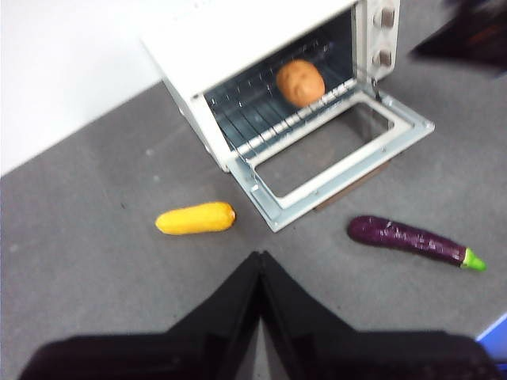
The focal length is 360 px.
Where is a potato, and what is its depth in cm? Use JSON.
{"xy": [301, 81], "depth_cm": 57.5}
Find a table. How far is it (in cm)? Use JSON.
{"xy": [94, 261], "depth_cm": 60.6}
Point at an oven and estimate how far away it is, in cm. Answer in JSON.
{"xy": [238, 32], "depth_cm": 50.5}
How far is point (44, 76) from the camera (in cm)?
70.0
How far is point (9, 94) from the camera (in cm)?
68.5
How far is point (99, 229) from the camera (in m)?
0.639
